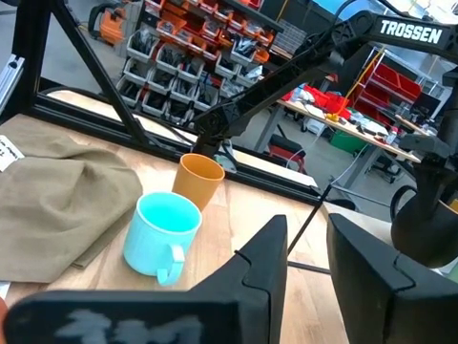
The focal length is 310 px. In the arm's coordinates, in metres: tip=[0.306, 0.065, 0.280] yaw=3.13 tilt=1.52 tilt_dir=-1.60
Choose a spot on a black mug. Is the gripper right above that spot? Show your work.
Black mug: at (430, 235)
Spot straight below the gripper: below the image
Offset right in the image ~ 0.274 m
Offset up in the image ~ 0.275 m
Image right, in the arm's axes = (cos(yaw), sin(yaw)) = (cos(3.13), sin(3.13)) = (-1.000, 0.012)
Image up, in the arm's axes = (-sin(yaw), cos(yaw)) = (-0.012, -1.000)
Move = offset right * image right + offset up * image up = 0.274 * (-1.000, 0.012) + 0.275 * (-0.012, -1.000) = (-0.277, -0.272) m
Target = tip + move = (0.306, 0.065) + (-0.277, -0.272) = (0.029, -0.207) m
Length of the move = sqrt((-0.277)**2 + (-0.272)**2) = 0.388 m
Lined up (within 0.02 m)? 0.388 >= 0.02, so no
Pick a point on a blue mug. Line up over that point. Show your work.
Blue mug: at (174, 234)
Spot straight below the gripper: below the image
Offset right in the image ~ -0.059 m
Offset up in the image ~ 0.218 m
Image right, in the arm's axes = (cos(yaw), sin(yaw)) = (cos(3.13), sin(3.13)) = (-1.000, 0.012)
Image up, in the arm's axes = (-sin(yaw), cos(yaw)) = (-0.012, -1.000)
Move = offset right * image right + offset up * image up = -0.059 * (-1.000, 0.012) + 0.218 * (-0.012, -1.000) = (0.056, -0.219) m
Target = tip + move = (0.306, 0.065) + (0.056, -0.219) = (0.362, -0.154) m
Length of the move = sqrt(0.056**2 + (-0.219)**2) = 0.226 m
Lined up before the move (within 0.02 m)? 0.226 >= 0.02, so no
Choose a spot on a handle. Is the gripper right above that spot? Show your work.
Handle: at (167, 275)
Spot straight below the gripper: below the image
Offset right in the image ~ -0.046 m
Offset up in the image ~ 0.200 m
Image right, in the arm's axes = (cos(yaw), sin(yaw)) = (cos(3.13), sin(3.13)) = (-1.000, 0.012)
Image up, in the arm's axes = (-sin(yaw), cos(yaw)) = (-0.012, -1.000)
Move = offset right * image right + offset up * image up = -0.046 * (-1.000, 0.012) + 0.200 * (-0.012, -1.000) = (0.044, -0.201) m
Target = tip + move = (0.306, 0.065) + (0.044, -0.201) = (0.350, -0.136) m
Length of the move = sqrt(0.044**2 + (-0.201)**2) = 0.206 m
Lined up (within 0.02 m)? 0.206 >= 0.02, so no
